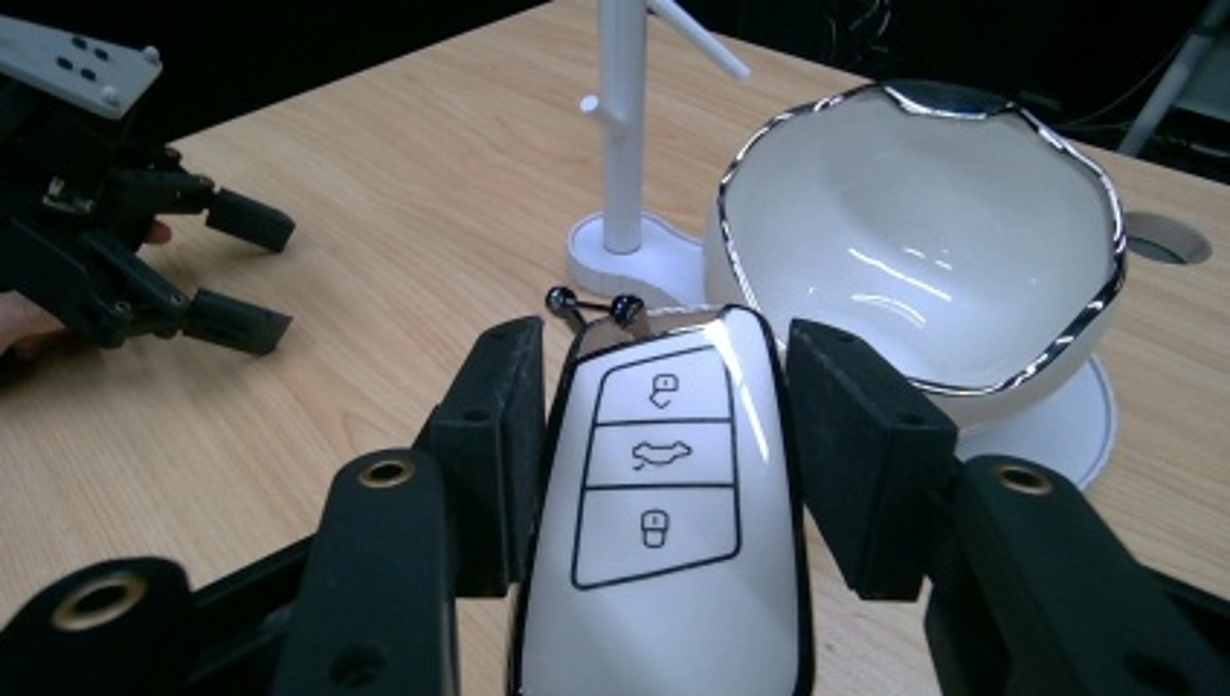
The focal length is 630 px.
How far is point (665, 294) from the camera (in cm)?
30.7
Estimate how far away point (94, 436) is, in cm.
27.3
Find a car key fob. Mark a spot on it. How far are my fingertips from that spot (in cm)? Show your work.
Where the fingertips would meet: pixel (663, 396), depth ≈ 11.2 cm
Car key fob: pixel (662, 601), depth ≈ 8.2 cm
Forward = object depth - fingertip depth = 8.2 - 11.2 = -3.0 cm
Right of the fingertips ≈ -0.2 cm
Down from the fingertips ≈ 2.5 cm
Total distance = sqrt(forward^2 + right^2 + down^2) = sqrt((-3.0)^2 + (-0.2)^2 + 2.5^2) = 3.9 cm
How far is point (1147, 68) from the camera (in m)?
1.546
